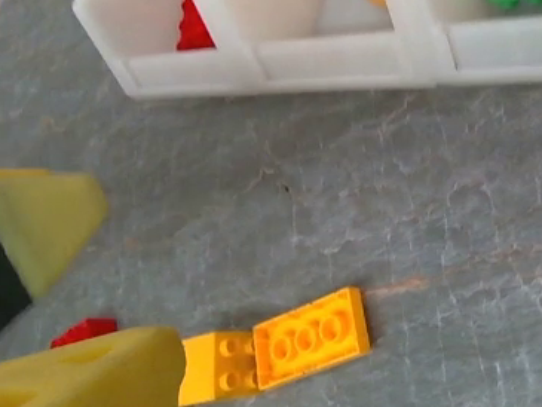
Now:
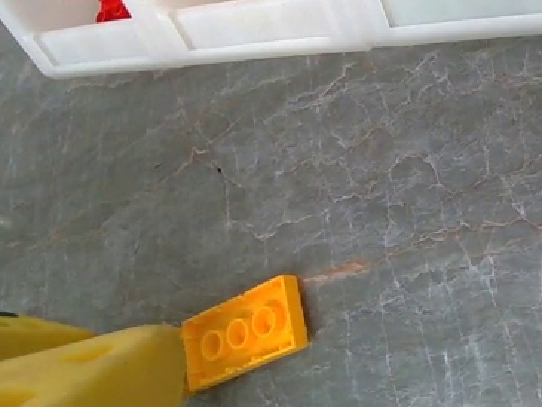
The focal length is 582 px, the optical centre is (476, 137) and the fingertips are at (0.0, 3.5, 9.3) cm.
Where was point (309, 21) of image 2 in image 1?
[381, 60]
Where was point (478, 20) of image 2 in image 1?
[538, 66]
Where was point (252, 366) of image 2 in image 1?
[318, 369]
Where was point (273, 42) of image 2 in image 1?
[346, 77]
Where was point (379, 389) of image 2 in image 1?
[435, 395]
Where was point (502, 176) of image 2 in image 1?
out of view
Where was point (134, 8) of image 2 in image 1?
[221, 41]
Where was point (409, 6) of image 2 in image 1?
[474, 51]
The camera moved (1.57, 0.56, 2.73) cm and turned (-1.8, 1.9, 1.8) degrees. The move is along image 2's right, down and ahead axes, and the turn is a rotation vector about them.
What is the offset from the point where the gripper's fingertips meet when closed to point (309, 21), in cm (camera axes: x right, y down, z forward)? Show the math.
Match in image 1: (381, 60)
Lens distortion: small
With the camera's turn undone = (381, 60) rotated by (1.8, -1.9, -1.8) degrees = (358, 44)
Shift in x = 358 - 309 = 49 px
Pixels from centre = 358 - 476 = -118 px
Depth = (focal length * move right - pixels from centre * move ahead) / shift = (582 * 1.57 - (-118) * 2.73) / 49 = (913.74 - (-322.14)) / 49 = 1235.88 / 49 = 25.2 cm
Right of the camera = (x - centre x) * depth / focal length = (309 - 476) * 25.2 / 582 = -7.2 cm
Down from the camera = (y - centre y) * depth / focal length = (21 - 137) * 25.2 / 582 = -5.0 cm
Offset = (right, down, depth) - fingertips = (-7.2, -5.0, 25.2) - (0.0, 3.5, 9.3) = (-7.2, -8.5, 15.9) cm
Between the fingers? no
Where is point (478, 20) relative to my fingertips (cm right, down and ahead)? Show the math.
Match in image 1: (538, 66)
Lens distortion: small
With the camera's turn undone = (538, 66) rotated by (1.8, -1.9, -1.8) degrees = (516, 46)
Shift in x = 516 - 478 = 38 px
Pixels from centre = 516 - 476 = 40 px
Depth = (focal length * move right - pixels from centre * move ahead) / shift = (582 * 1.57 - 40 * 2.73) / 38 = (913.74 - 109.2) / 38 = 804.54 / 38 = 21.2 cm
Right of the camera = (x - centre x) * depth / focal length = (478 - 476) * 21.2 / 582 = 0.1 cm
Down from the camera = (y - centre y) * depth / focal length = (20 - 137) * 21.2 / 582 = -4.3 cm
Offset = (right, down, depth) - fingertips = (0.1, -4.3, 21.2) - (0.0, 3.5, 9.3) = (0.1, -7.8, 11.9) cm
Between the fingers? no
